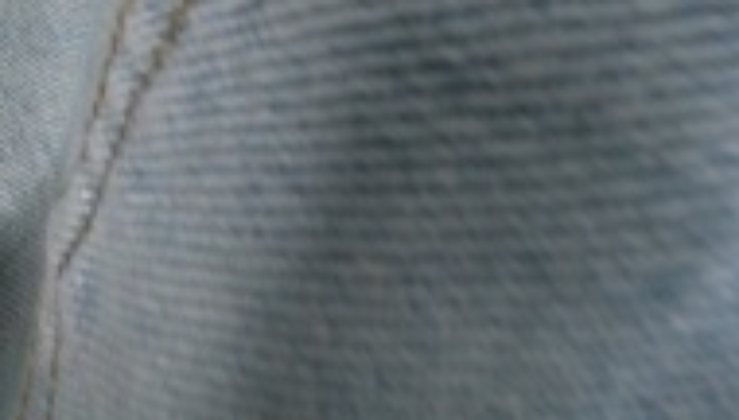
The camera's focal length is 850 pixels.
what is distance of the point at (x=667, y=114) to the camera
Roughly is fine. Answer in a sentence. The point at (x=667, y=114) has a depth from the camera of 5 centimeters.
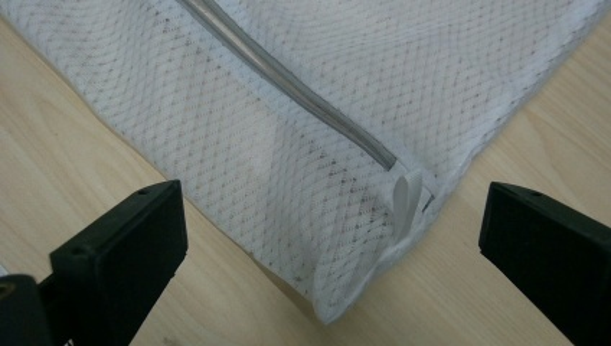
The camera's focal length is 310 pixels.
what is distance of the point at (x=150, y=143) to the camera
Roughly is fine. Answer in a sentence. The point at (x=150, y=143) has a depth from the camera of 17 centimeters.
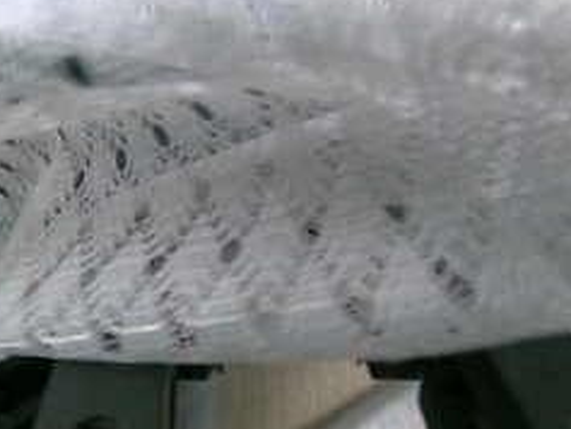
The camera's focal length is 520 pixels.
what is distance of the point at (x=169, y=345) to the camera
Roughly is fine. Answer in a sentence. The point at (x=169, y=345) has a depth from the camera of 6 centimeters.
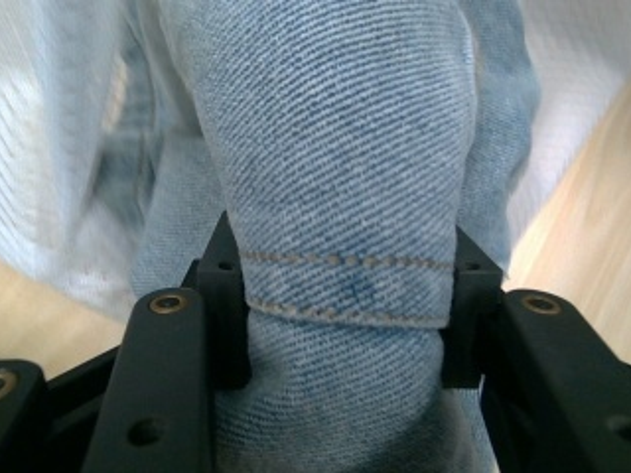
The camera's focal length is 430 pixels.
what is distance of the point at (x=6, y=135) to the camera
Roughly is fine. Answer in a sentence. The point at (x=6, y=135) has a depth from the camera of 20 centimeters.
